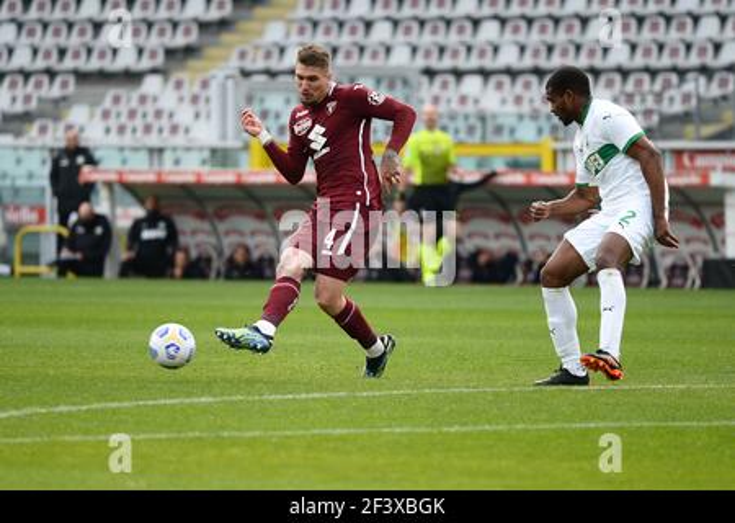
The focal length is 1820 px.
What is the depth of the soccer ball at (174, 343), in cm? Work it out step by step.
Edges: (147, 345), (196, 345)
Real span ≈ 29.2 cm
Apparent span = 196 - 147 = 49 px
Distance from the camera = focal length × real span / apparent span = 1820 × 29.2 / 49 = 1084.6 cm
